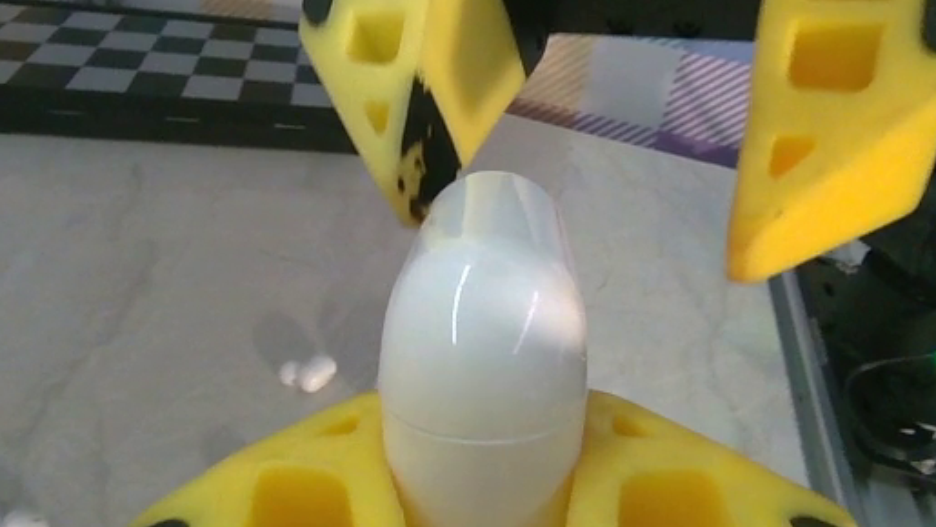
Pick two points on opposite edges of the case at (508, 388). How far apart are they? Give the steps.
Physical span ≈ 2.0 cm
Endpoints: (378, 388), (587, 388)
Span in pixels = 587 - 378 = 209 px
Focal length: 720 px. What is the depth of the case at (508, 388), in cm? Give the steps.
Depth = focal length × physical span / span in pixels = 720 × 2.0 / 209 = 6.9 cm
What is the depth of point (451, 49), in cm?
12.8
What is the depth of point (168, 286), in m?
0.409
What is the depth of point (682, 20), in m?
0.164
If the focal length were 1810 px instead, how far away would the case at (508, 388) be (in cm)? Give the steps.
Depth = focal length × physical span / span in pixels = 1810 × 2.0 / 209 = 17.3 cm
